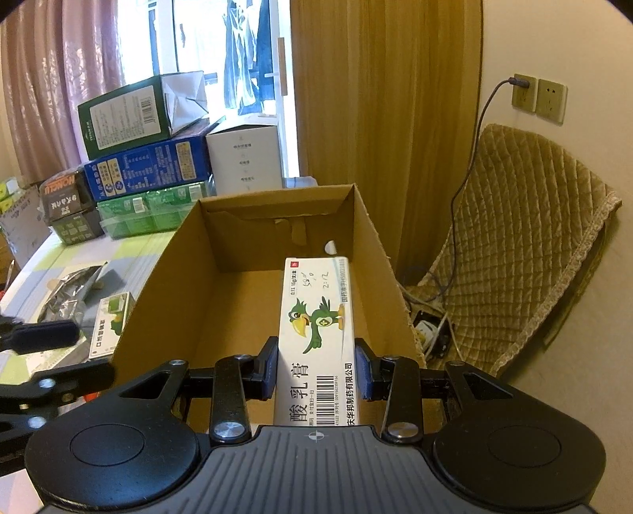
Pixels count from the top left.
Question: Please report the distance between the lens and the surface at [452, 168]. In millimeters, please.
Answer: About 761 millimeters.

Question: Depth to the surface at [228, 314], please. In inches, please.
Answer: I'd say 14.9 inches.

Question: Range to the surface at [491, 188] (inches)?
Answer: Close to 23.4 inches.

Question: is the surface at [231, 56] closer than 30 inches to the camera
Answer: nope

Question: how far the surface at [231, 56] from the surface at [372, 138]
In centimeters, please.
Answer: It comes to 155.3 centimeters.

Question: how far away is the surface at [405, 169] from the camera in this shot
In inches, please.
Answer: 29.5 inches from the camera.

